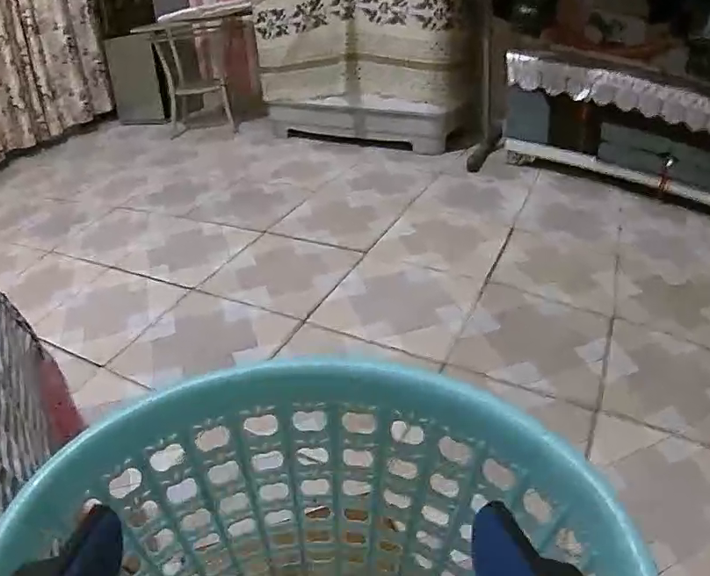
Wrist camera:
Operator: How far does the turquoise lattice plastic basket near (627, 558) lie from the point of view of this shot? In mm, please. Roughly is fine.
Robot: 159
